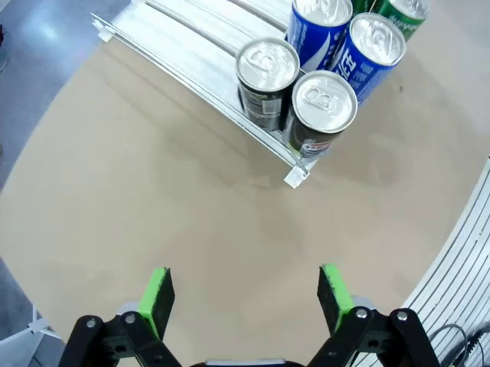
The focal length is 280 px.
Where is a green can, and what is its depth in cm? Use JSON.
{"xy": [407, 14], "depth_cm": 18.5}
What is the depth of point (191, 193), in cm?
33.1
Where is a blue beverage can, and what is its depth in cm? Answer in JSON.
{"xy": [373, 47], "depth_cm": 18.4}
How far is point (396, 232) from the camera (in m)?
0.315
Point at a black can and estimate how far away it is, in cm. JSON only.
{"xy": [324, 101], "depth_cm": 20.2}
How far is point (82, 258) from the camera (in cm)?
33.4
